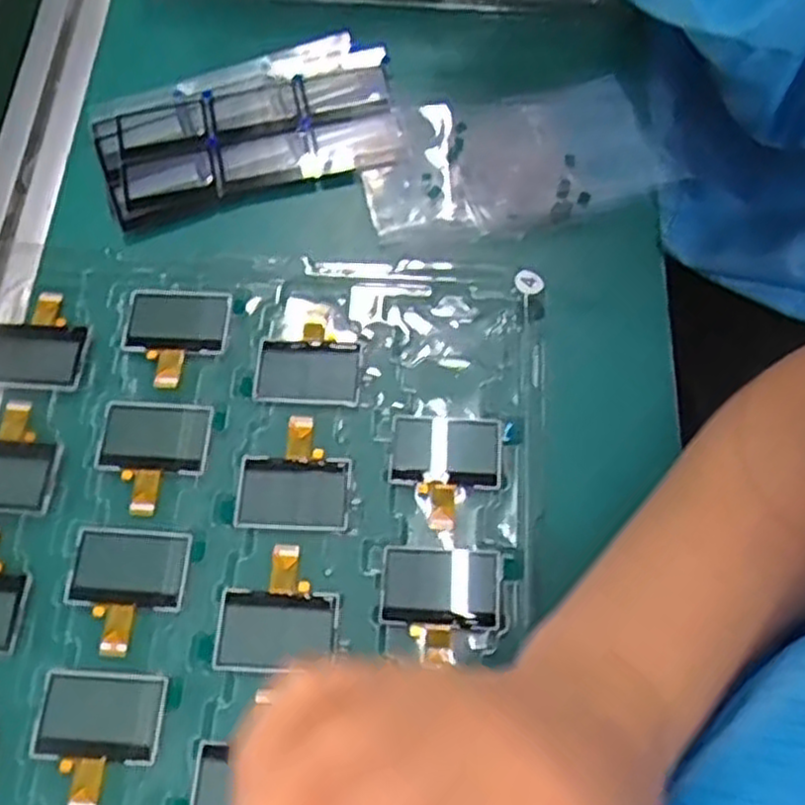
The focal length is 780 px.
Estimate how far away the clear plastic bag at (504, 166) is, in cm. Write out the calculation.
Edge pixels: (360, 182), (660, 137)
Real size ≈ 15.1 cm
Apparent size = √((660 − 360)² + (182 − 137)²) = 303 px
Distance = focal length × real size ÷ apparent size = 780 × 15.1 ÷ 303 = 38.9 cm
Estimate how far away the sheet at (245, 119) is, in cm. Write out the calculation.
Edge pixels: (99, 163), (388, 90)
Real size ≈ 15.2 cm
Apparent size = √((388 − 99)² + (163 − 90)²) = 298 px
Distance = focal length × real size ÷ apparent size = 780 × 15.2 ÷ 298 = 39.8 cm
